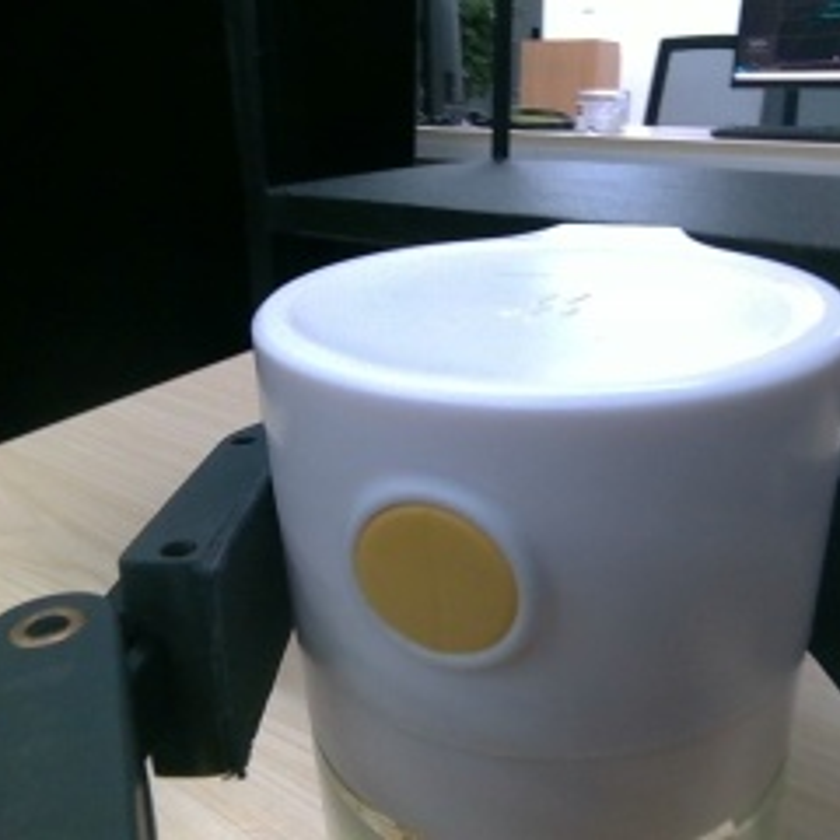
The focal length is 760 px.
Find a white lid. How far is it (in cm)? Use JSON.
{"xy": [575, 313], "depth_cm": 7.2}
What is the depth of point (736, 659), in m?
0.069
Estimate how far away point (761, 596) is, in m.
0.068
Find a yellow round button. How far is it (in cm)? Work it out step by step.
Position in the image: (435, 575)
Opposite edges: (375, 517), (496, 638)
Span in the image = √((496 - 375)² + (638 - 517)²) = 171 px
Actual span ≈ 1.4 cm
Depth = focal length × actual span / span in the image = 760 × 1.4 / 171 = 6.2 cm
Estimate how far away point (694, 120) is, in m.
2.260
